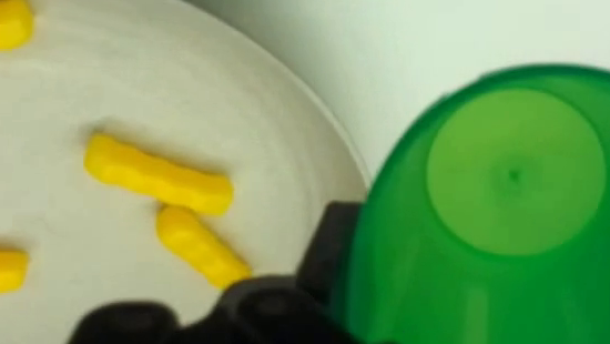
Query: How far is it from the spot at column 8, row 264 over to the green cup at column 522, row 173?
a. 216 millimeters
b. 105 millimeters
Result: a
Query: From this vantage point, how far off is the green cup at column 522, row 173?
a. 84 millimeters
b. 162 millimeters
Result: b
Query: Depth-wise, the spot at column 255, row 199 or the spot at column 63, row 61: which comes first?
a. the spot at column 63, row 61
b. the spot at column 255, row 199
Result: a
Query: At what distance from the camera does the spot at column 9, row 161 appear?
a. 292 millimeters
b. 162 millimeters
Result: a
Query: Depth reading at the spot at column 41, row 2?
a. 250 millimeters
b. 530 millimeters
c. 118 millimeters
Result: a
